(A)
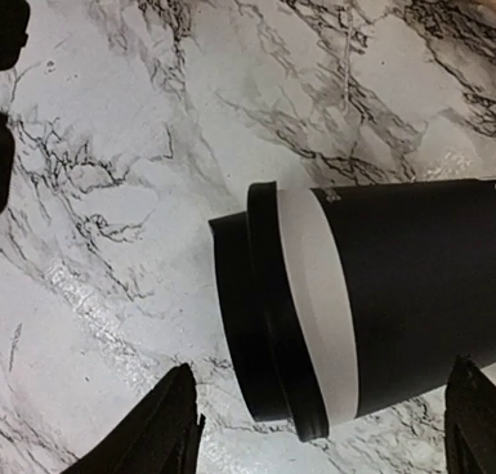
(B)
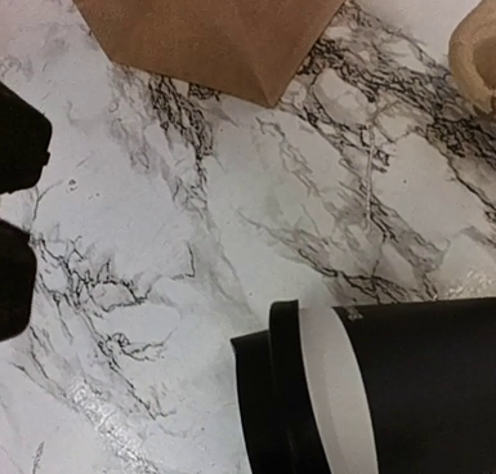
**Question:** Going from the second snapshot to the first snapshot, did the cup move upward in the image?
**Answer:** yes

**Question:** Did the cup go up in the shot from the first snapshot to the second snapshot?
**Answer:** no

